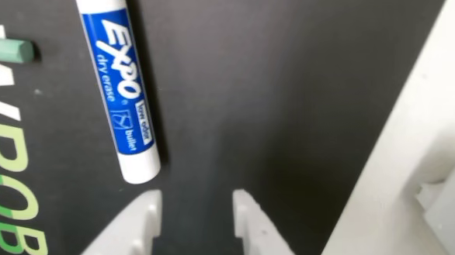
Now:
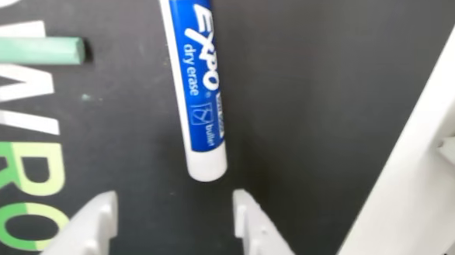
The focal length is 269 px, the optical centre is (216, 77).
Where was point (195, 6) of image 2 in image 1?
[103, 21]
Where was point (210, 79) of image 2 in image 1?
[127, 88]
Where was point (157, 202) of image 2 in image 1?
[107, 196]
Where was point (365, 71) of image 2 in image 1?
[308, 97]
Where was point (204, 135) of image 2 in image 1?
[125, 139]
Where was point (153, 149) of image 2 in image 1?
[99, 146]
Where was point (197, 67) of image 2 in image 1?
[111, 75]
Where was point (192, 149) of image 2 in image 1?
[119, 151]
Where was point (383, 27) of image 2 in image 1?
[324, 53]
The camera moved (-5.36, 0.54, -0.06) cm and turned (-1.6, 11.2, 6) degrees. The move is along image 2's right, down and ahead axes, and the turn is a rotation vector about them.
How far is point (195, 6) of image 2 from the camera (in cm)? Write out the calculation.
Same point in image 1: (103, 21)
Lens distortion: small
Without the rotation = (103, 21) rotated by (1.6, -11.2, -6) degrees = (27, 23)
Disparity in x = 27 - 195 = -168 px
Pixels from centre = 27 - 216 = -189 px
Depth = (focal length · move right - pixels from centre · move ahead) / disparity = (269 · (-5.36) - (-189) · (-0.06)) / (-168) = (-1441.84 - 11.34) / (-168) = -1453.18 / (-168) = 8.6 cm
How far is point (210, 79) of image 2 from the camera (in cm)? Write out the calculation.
Same point in image 1: (127, 88)
Lens distortion: small
Without the rotation = (127, 88) rotated by (1.6, -11.2, -6) degrees = (65, 94)
Disparity in x = 65 - 210 = -145 px
Pixels from centre = 65 - 216 = -151 px
Depth = (focal length · move right - pixels from centre · move ahead) / disparity = (269 · (-5.36) - (-151) · (-0.06)) / (-145) = (-1441.84 - 9.06) / (-145) = -1450.9 / (-145) = 10.0 cm
